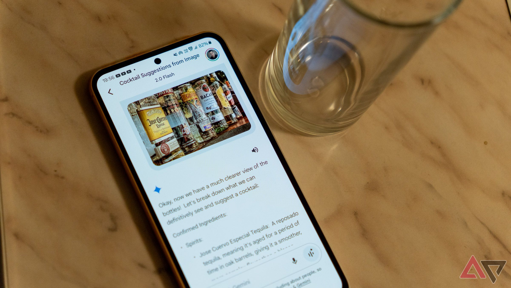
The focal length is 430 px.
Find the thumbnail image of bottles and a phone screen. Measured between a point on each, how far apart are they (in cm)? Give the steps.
Thumbnail image of bottles: pixel (188, 118), depth ≈ 20.5 cm
Phone screen: pixel (212, 170), depth ≈ 20.1 cm
Difference in the image plane ≈ 2.8 cm
Depth difference = 20.5 - 20.1 = 0.4 cm
Distance = √(difference in the image plane² + depth difference²) = √(2.8² + 0.4²) = 2.8 cm
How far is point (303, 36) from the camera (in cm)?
18.3
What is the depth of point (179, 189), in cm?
19.7
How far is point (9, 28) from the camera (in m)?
0.21
